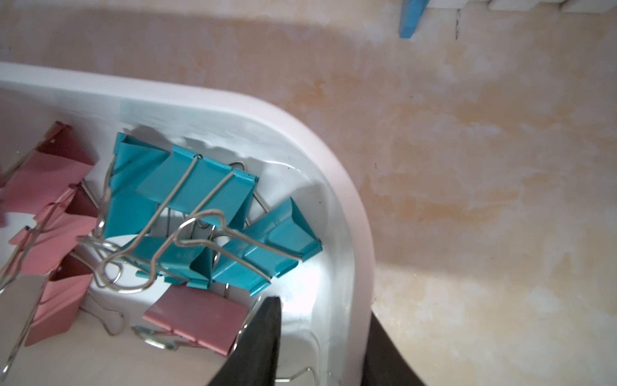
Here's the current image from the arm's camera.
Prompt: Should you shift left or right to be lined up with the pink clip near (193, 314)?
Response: Left.

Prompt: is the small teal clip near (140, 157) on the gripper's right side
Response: No.

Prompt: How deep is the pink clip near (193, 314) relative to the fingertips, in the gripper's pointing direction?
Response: 2.2 centimetres.

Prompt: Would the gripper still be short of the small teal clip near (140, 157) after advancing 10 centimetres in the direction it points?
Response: No.

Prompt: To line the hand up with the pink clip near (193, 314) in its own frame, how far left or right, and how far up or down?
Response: 6.9 centimetres left, 3.2 centimetres down.

